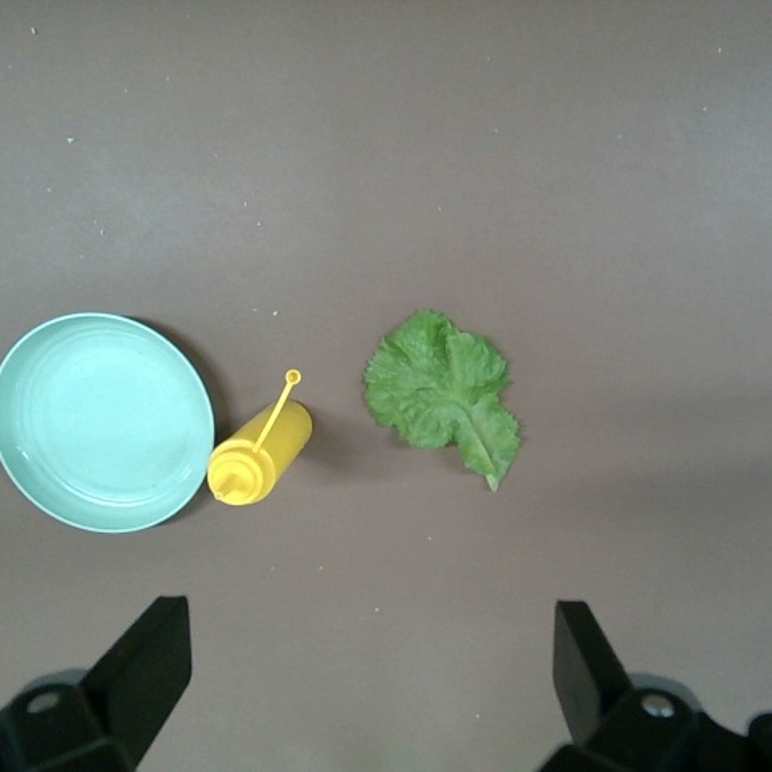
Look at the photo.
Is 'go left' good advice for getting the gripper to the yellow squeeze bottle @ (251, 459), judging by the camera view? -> yes
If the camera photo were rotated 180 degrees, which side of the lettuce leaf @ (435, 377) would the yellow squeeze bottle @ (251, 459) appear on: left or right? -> right
